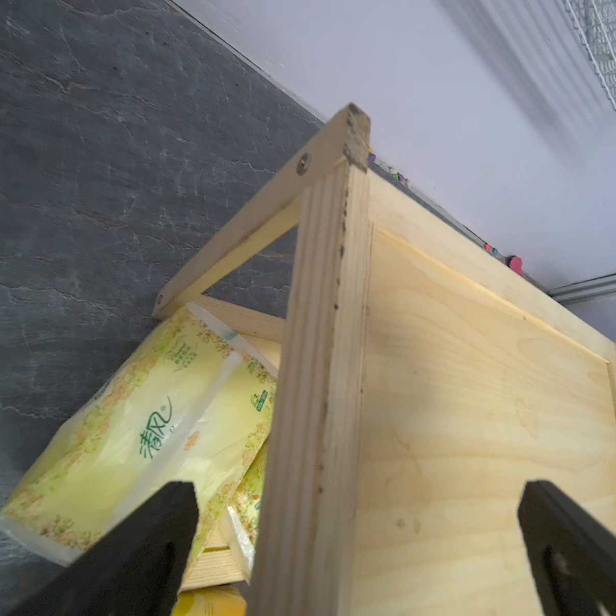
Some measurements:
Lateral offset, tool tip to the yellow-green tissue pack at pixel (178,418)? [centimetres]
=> left 10.3
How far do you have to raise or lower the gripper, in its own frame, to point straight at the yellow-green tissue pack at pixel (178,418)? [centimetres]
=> down 6.2
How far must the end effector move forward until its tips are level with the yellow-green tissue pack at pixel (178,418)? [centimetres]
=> 9.3
